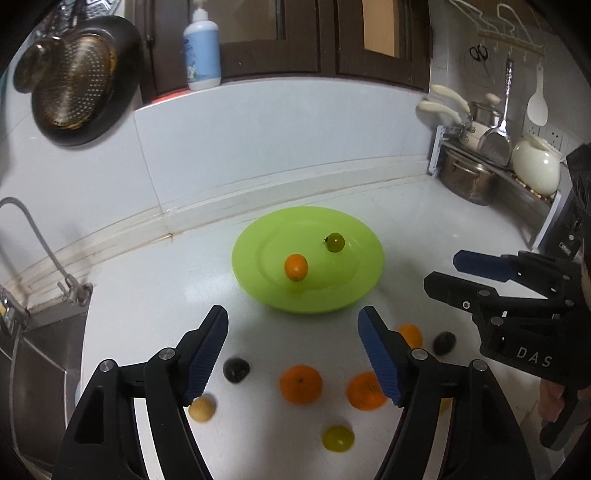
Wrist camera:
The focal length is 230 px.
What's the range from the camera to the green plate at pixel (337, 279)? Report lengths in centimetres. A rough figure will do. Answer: 30cm
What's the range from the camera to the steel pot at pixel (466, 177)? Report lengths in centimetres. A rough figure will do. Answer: 44cm
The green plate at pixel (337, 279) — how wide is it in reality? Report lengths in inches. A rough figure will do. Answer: 8in
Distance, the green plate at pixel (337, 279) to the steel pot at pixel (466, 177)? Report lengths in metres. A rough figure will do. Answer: 0.48m
